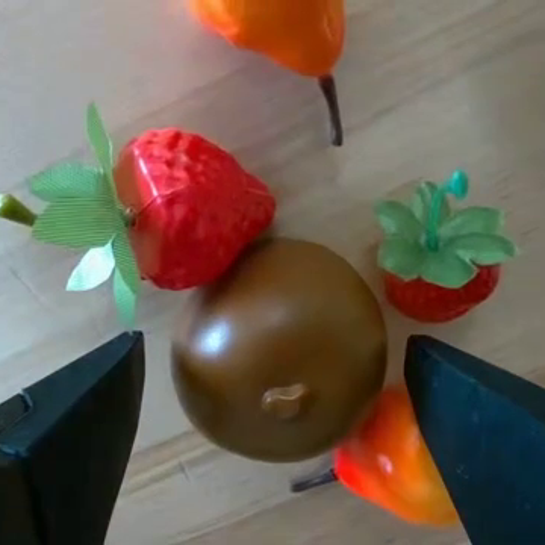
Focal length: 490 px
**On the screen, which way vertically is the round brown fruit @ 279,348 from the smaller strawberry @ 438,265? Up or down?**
down

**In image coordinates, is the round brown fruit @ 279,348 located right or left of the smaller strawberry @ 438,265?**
left

